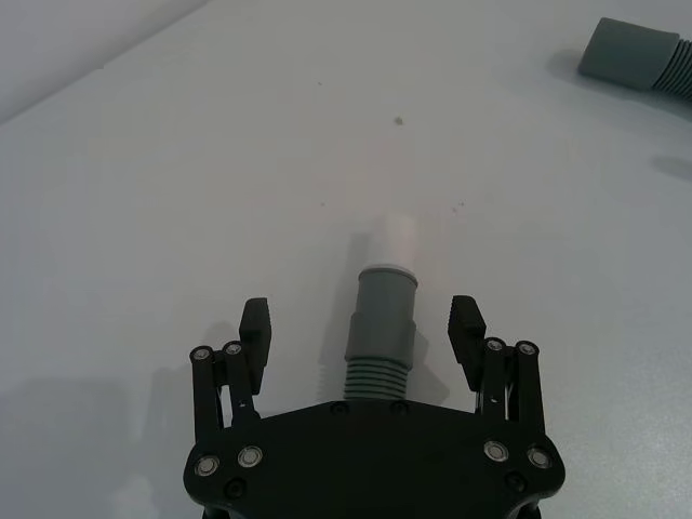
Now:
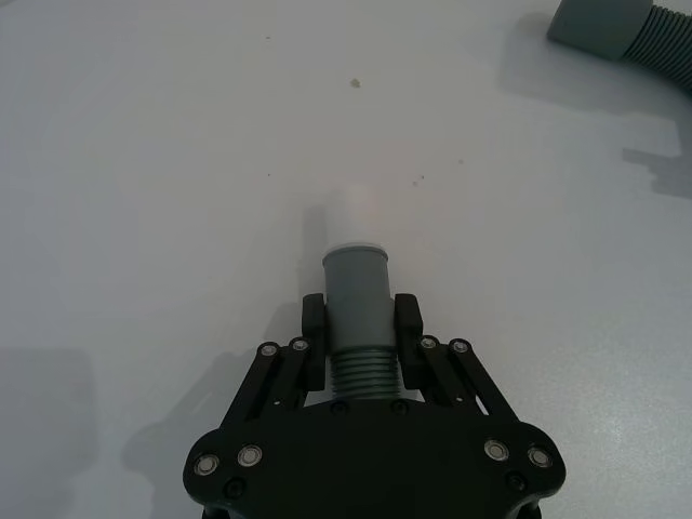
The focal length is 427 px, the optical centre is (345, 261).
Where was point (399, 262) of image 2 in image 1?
[442, 281]
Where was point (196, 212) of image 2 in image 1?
[259, 238]
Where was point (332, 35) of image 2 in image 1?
[377, 77]
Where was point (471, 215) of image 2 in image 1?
[509, 238]
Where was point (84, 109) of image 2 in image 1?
[163, 150]
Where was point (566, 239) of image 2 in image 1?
[601, 260]
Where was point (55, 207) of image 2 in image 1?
[139, 234]
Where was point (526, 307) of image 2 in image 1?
[563, 323]
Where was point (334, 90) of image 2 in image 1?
[380, 127]
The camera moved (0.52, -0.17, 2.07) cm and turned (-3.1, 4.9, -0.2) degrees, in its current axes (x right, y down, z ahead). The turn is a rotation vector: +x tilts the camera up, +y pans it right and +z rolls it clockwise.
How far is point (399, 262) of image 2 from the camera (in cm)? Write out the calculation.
Match in image 1: (442, 281)
Lens distortion: small
Corrected for the turn = (442, 281) rotated by (3.1, -4.9, 0.2) degrees = (404, 258)
Disparity in x = 404 - 399 = 5 px, too small to triangulate
Depth ≈ 18.8 cm
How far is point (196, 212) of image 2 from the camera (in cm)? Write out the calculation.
Match in image 1: (259, 238)
Lens distortion: small
Corrected for the turn = (259, 238) rotated by (3.1, -4.9, 0.2) degrees = (220, 214)
Disparity in x = 220 - 196 = 24 px
Pixels from centre = 220 - 345 = -125 px
Depth = (focal length × move right - pixels from centre × move ahead) / disparity = (427 × 0.52 - (-125) × 2.07) / 24 = (222.04 - (-258.75)) / 24 = 480.79 / 24 = 20.0 cm
